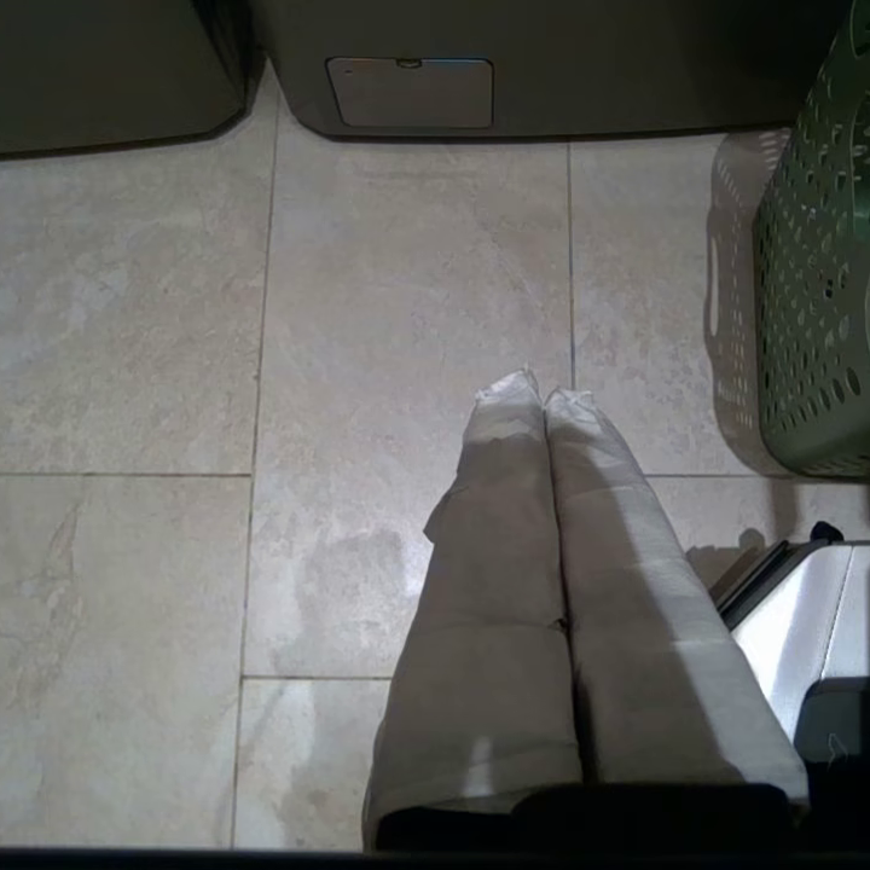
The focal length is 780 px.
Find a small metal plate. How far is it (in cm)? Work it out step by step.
Location: (396, 92)
Endpoints: (334, 92), (492, 92)
Size in the image = 492 - 334 = 158 px
Actual size: about 16.7 cm
Distance from the camera = focal length * actual size / size in the image = 780 * 16.7 / 158 = 82.4 cm
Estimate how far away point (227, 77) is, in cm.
84.9
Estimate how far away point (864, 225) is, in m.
0.56
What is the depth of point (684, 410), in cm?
84.8
